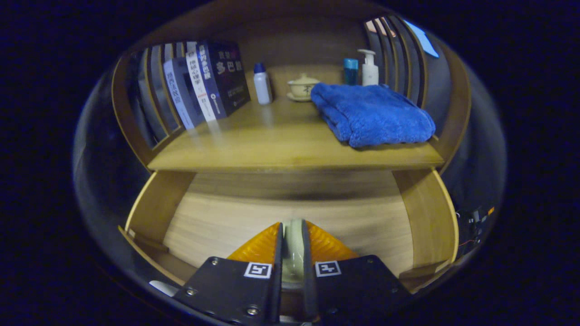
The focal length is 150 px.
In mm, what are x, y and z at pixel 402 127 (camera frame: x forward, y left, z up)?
(140, -134, 59)

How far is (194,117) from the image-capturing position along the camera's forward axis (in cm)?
29.2

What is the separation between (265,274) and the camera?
5.7cm

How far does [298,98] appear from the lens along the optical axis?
1.037 ft

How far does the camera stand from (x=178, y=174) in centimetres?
26.9

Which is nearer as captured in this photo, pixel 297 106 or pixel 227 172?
pixel 227 172

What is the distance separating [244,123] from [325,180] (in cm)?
20.3

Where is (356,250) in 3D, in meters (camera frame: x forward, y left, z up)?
(0.171, -0.092, -0.136)

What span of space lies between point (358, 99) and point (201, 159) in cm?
24.6

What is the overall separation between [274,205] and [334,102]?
8.23 inches

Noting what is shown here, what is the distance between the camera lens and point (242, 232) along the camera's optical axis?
212 millimetres

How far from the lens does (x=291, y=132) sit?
21.6 centimetres

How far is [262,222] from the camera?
224 mm

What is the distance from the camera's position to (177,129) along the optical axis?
10.95 inches

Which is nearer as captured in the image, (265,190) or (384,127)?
(384,127)

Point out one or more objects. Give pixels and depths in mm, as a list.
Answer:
- open drawer (242,208): 248 mm

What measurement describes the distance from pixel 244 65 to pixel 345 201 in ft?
1.63

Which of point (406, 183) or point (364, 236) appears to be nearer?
point (364, 236)
